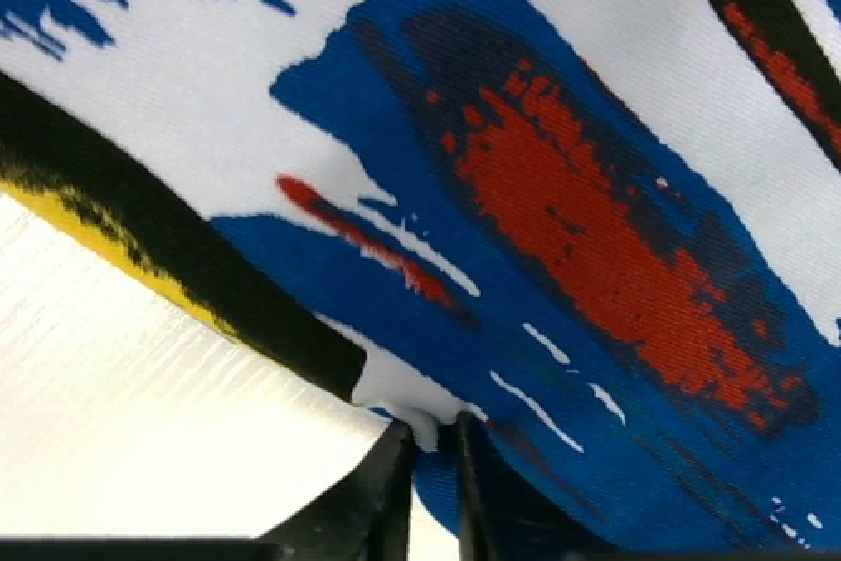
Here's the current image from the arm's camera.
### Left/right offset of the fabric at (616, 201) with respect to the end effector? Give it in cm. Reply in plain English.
Centering the tool tip on the fabric at (616, 201) calls for a sideways translation of 3.6 centimetres to the right.

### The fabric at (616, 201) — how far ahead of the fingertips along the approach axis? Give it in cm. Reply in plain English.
The forward offset of the fabric at (616, 201) from the gripper's fingertips along the approach axis is 1.7 centimetres.

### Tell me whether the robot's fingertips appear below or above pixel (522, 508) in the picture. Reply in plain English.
The robot's fingertips appear above pixel (522, 508) in the picture.

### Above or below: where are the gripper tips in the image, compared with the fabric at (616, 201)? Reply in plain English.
The gripper tips appear below the fabric at (616, 201) in the image.

